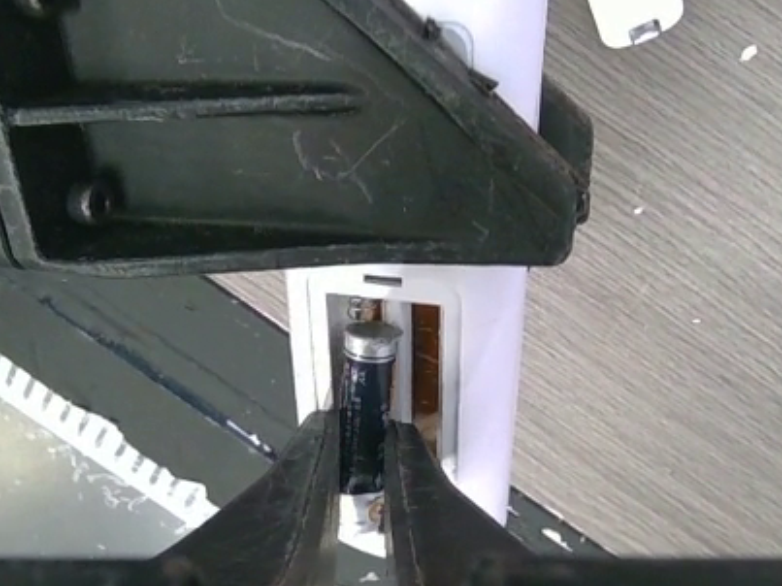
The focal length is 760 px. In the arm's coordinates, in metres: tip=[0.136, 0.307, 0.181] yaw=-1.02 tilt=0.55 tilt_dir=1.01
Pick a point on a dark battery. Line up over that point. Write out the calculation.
Dark battery: pixel (369, 342)
Going straight down, the gripper lands at: (478, 233)
Gap right in the picture ≈ 0.004 m
Gap up in the picture ≈ 0.022 m (measured in the arm's xy plane; from this camera angle, the point appears below the landing spot)
Picture right, in the arm's axes = (cos(yaw), sin(yaw)) = (cos(-1.02), sin(-1.02)) = (0.523, -0.852)
Picture up, in the arm's axes = (-sin(yaw), cos(yaw)) = (0.852, 0.523)
Move = gap right · picture right + gap up · picture up = 0.004 · (0.523, -0.852) + 0.022 · (0.852, 0.523) = (0.021, 0.008) m
New position = tip + move = (0.136, 0.307) + (0.021, 0.008) = (0.157, 0.315) m
Length of the move = √(0.021² + 0.008²) = 0.022 m
Lined up before moving (within 0.02 m)? 0.022 ≥ 0.02, so no
